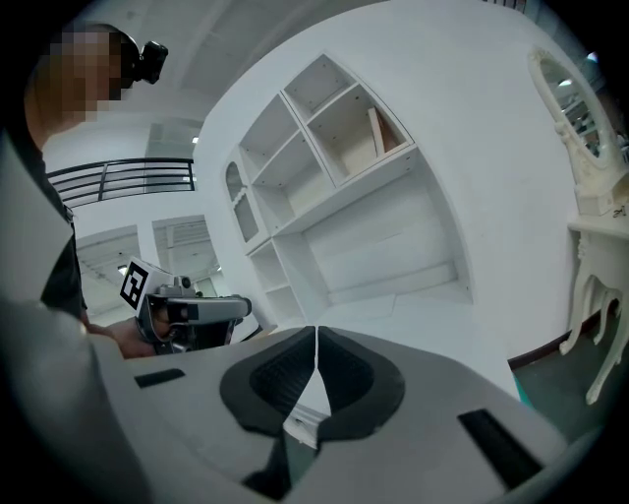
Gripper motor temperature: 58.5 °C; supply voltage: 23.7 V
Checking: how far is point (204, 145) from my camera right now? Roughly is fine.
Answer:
about 168 centimeters
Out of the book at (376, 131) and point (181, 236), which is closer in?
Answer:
the book at (376, 131)
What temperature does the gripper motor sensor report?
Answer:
The gripper motor temperature is 58.5 °C.
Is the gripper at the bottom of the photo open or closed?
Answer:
Closed, or very nearly so.
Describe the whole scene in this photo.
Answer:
A wide fisheye view shows a gripper with black fingertips in front of a white desk and shelving unit that is mostly empty. On the left, a person with a pixelated face and a head-mounted camera holds another device bearing a black-and-white square marker. On the right stands an ornate cream dressing table with an oval mirror, and a dark railing is visible in the background on the left.
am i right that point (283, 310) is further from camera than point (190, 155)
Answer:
no
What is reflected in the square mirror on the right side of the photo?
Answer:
The mirror on the right is oval, not square, and its reflection is too unclear to make out in detail.
